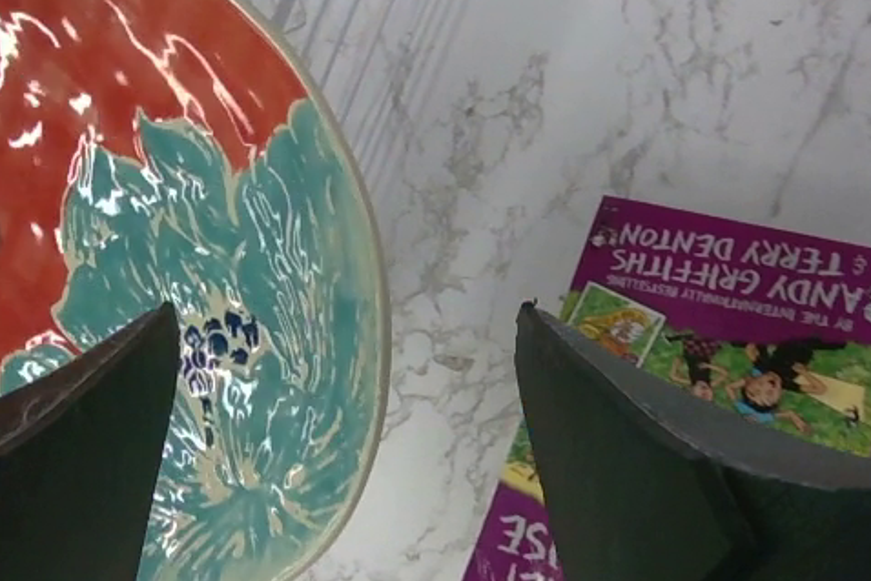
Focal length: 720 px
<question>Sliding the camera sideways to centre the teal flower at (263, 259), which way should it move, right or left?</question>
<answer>Left</answer>
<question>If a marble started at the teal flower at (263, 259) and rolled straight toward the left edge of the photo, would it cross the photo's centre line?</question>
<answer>No</answer>
